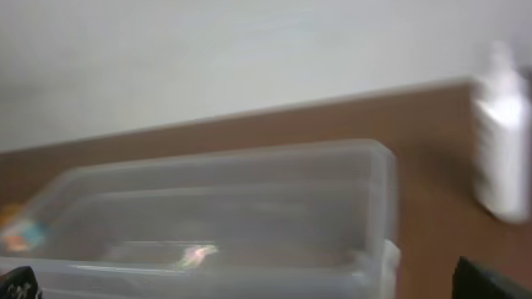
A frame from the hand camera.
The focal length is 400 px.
Direction check: does moving the white spray bottle near (505, 113) to the container near (216, 255) mean going left or right in the image? Answer in JSON. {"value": "left"}
Relative to the photo, should the container near (216, 255) be pushed down or up so it arrives at the white spray bottle near (505, 113)? Answer in JSON. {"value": "up"}
Does a forward translation of 40 cm leave the gripper's fingertips short of the point level with the white spray bottle near (505, 113)? Answer in JSON. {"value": false}
